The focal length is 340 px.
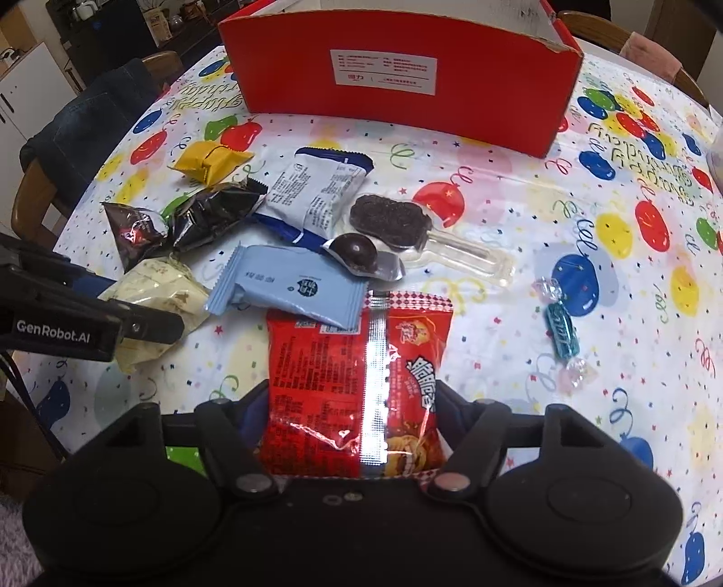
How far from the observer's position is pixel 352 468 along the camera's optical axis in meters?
0.117

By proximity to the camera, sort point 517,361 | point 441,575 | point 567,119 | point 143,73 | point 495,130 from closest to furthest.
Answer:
point 441,575, point 517,361, point 495,130, point 567,119, point 143,73

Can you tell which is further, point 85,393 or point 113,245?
point 113,245

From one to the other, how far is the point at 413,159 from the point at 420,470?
0.212 m

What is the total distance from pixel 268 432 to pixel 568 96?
10.85 inches

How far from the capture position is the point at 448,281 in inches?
7.67

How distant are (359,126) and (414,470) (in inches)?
10.21

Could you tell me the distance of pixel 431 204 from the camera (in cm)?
21.8

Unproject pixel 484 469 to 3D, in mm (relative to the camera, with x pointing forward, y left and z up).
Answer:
(60, -27, -33)

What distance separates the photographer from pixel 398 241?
0.203 meters

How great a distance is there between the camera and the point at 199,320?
0.195 m

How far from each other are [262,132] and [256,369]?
0.214 m

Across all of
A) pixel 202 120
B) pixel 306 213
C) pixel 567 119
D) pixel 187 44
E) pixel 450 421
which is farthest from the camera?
pixel 187 44

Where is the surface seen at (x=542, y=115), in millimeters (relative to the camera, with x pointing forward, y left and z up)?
(192, -140, 143)

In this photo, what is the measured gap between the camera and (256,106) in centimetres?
27.5

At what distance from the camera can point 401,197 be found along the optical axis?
0.731 feet

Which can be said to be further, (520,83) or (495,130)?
(495,130)

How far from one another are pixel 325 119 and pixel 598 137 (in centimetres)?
27.4

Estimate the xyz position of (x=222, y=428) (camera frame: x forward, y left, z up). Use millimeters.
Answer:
(77, 34, -31)

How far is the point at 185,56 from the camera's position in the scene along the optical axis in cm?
181.5

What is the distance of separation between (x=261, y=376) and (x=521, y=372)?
146 millimetres

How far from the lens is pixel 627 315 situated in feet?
0.566
